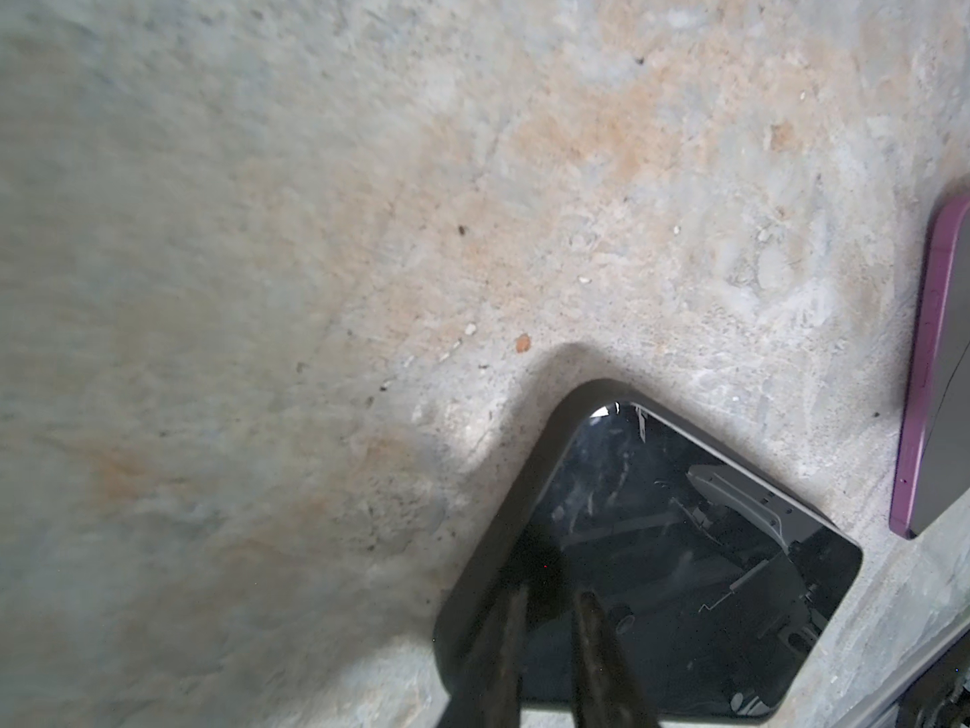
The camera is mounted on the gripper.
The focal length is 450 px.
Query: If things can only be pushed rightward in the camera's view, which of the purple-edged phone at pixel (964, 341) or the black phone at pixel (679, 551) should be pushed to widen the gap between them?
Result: The purple-edged phone
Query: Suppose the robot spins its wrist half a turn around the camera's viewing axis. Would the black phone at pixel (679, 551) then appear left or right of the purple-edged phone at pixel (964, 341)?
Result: Right
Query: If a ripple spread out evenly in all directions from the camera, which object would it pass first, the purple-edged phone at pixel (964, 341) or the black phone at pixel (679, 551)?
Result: The black phone
